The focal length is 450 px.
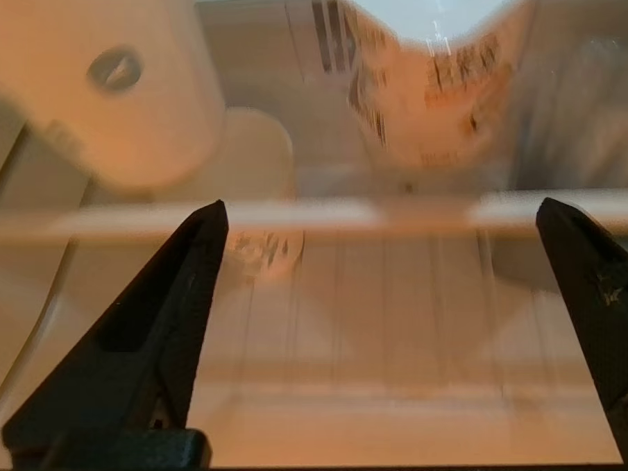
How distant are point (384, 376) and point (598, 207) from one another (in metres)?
0.163

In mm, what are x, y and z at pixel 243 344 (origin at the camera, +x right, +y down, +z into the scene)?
(-42, 67, 280)

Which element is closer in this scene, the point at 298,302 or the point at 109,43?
the point at 109,43

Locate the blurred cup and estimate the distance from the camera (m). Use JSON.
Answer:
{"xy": [436, 91], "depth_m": 0.117}

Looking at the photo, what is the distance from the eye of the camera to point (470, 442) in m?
0.229

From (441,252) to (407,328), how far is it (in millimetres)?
55

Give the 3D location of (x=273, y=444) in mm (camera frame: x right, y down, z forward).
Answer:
(-22, 116, 249)

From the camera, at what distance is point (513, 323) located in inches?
9.94

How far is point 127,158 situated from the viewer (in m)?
0.152

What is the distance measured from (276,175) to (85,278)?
5.37 inches

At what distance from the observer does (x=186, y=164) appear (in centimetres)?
16.6

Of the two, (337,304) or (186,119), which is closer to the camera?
(186,119)

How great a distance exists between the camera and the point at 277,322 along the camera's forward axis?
0.283 m

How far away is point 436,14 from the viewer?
9.2 centimetres

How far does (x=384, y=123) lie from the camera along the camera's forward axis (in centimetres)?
13.3

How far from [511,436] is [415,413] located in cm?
5.1

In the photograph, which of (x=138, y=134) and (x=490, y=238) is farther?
(x=490, y=238)

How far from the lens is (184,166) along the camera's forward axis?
166 mm
